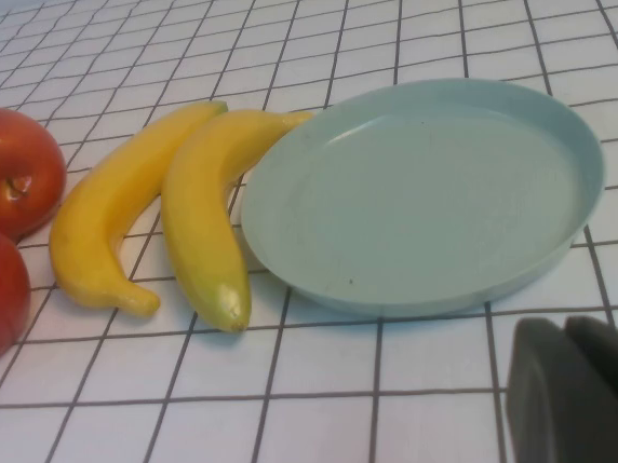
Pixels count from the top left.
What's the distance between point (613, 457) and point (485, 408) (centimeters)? I get 17.8 cm.
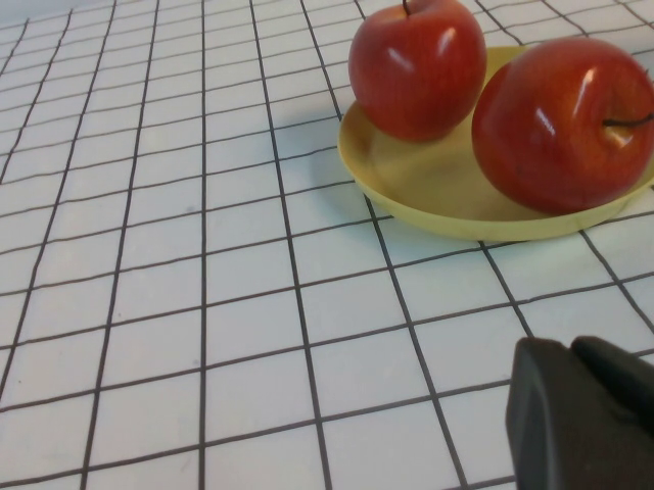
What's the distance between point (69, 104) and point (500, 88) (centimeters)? I get 35.3 cm.
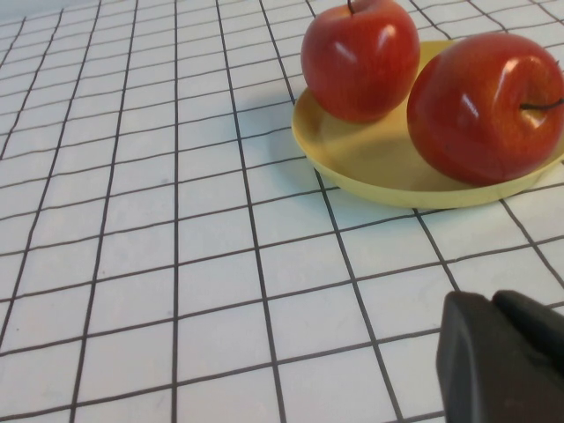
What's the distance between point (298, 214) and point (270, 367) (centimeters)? I get 10.3 cm.
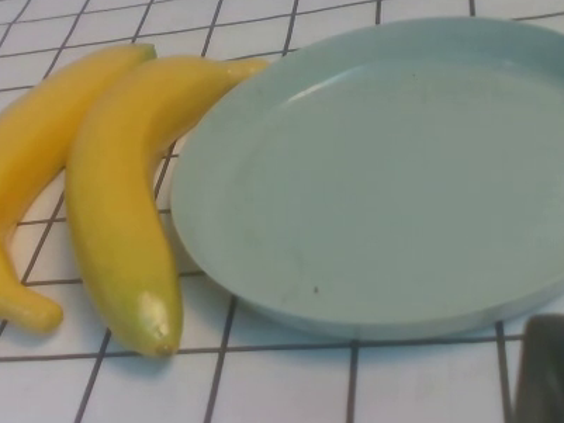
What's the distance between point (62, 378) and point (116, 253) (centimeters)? I get 4.9 cm.
